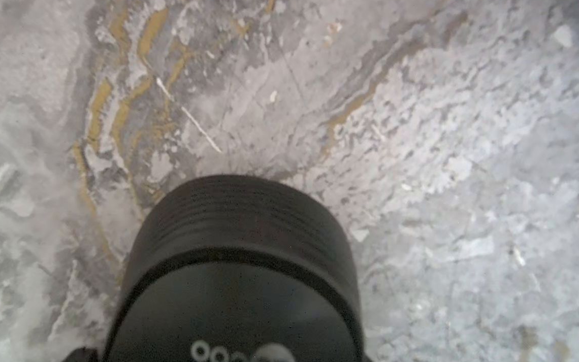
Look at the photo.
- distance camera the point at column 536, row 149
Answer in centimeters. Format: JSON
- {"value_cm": 11.2}
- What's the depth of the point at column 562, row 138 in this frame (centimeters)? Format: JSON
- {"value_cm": 11.4}
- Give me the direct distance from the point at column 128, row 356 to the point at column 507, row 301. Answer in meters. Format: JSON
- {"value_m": 0.104}
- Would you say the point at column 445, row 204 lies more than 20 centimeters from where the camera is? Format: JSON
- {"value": false}
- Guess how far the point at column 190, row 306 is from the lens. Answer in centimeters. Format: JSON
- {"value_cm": 6.6}
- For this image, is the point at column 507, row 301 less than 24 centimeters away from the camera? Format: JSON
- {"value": true}
